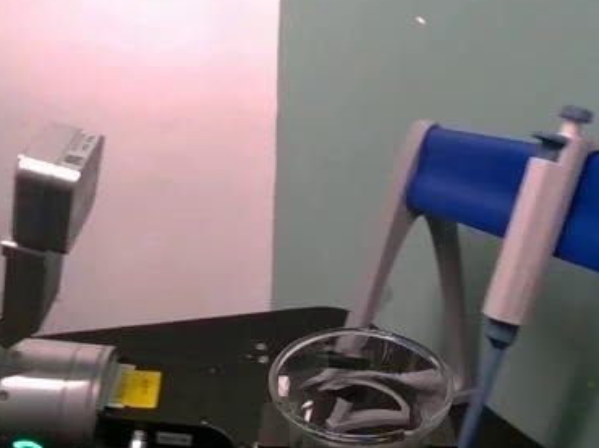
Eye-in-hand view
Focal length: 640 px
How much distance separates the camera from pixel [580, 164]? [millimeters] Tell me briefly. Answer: From where the picture was taken, pixel [580, 164] is about 372 millimeters away.
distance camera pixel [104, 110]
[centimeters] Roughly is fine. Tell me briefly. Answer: From where the picture was taken, pixel [104, 110] is about 98 centimeters away.
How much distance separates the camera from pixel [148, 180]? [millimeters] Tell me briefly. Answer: The camera sees pixel [148, 180] at a depth of 1022 millimeters.
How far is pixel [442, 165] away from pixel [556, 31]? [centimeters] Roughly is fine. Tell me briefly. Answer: Pixel [442, 165] and pixel [556, 31] sit about 15 centimeters from each other.
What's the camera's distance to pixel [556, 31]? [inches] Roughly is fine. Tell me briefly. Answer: Relative to the camera, pixel [556, 31] sits at a depth of 20 inches.
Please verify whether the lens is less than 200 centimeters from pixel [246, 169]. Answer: yep
